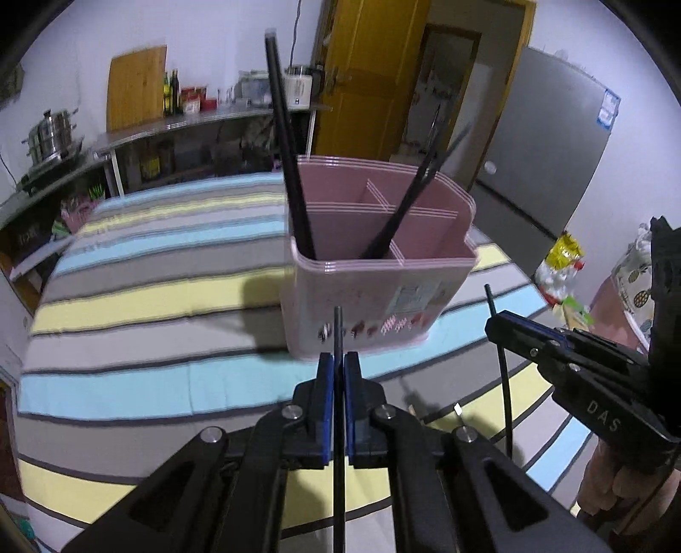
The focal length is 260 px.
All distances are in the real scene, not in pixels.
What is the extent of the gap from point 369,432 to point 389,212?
0.155 metres

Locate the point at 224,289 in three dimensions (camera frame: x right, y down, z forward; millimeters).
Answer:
(-118, -3, 259)

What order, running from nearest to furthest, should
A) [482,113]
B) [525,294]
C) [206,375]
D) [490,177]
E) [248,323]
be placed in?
[206,375], [248,323], [525,294], [490,177], [482,113]

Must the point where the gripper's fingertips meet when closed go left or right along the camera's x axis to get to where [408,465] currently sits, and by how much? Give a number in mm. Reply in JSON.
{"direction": "right", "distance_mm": 19}

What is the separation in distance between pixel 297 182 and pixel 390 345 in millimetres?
171

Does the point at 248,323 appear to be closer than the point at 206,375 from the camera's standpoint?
No

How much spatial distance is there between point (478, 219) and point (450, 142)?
2.010 meters

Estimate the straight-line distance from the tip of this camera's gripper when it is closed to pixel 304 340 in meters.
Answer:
0.084

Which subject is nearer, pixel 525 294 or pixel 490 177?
pixel 525 294

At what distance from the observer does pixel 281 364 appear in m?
0.216

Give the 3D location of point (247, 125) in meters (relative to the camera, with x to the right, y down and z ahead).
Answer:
(-0.511, -0.954, 1.218)

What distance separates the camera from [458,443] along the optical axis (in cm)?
6.1

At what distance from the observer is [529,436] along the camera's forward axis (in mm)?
191

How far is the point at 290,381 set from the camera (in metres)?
0.207

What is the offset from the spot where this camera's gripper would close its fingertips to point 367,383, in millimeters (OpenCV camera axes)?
(12, 0, -35)

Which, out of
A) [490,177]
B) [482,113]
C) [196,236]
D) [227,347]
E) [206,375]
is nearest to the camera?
[206,375]

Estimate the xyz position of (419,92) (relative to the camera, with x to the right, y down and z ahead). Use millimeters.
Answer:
(1133, -2742, 2689)

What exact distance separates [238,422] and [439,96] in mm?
4336

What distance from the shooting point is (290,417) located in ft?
0.250

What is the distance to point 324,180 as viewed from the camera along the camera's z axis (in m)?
0.199

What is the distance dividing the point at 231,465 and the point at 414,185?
0.617 ft

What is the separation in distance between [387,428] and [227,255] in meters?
0.277

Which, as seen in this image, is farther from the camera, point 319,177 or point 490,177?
point 490,177

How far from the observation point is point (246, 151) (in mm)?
1306

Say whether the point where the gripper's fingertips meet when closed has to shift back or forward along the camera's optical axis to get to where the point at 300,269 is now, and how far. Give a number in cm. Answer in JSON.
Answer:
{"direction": "forward", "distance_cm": 2.1}

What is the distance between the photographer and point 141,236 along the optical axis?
28.9 centimetres

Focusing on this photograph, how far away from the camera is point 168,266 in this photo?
262 millimetres
